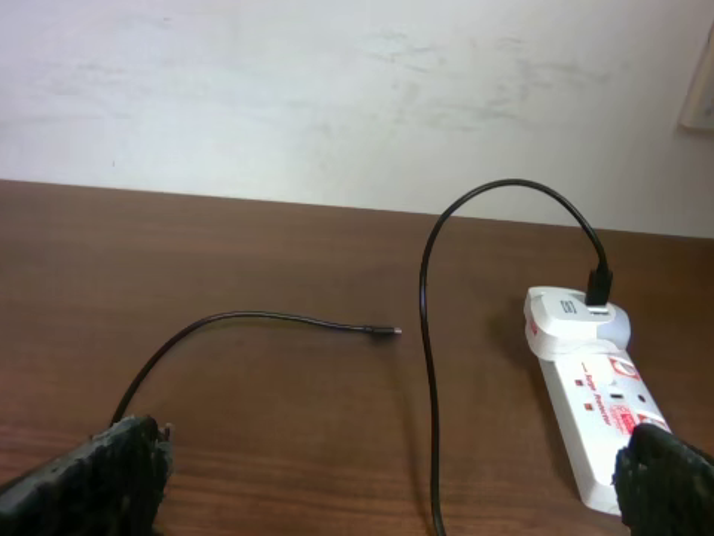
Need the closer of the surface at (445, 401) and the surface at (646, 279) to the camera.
When the surface at (445, 401) and the surface at (646, 279) are compared by distance to the camera, the closer is the surface at (445, 401).
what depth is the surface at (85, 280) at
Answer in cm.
Relative to the camera, the surface at (85, 280) sits at a depth of 45.7 centimeters.
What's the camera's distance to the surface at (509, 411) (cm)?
The depth at the surface at (509, 411) is 32.9 centimeters.
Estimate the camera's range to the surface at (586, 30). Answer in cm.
The range from the camera to the surface at (586, 30) is 49.4 centimeters.
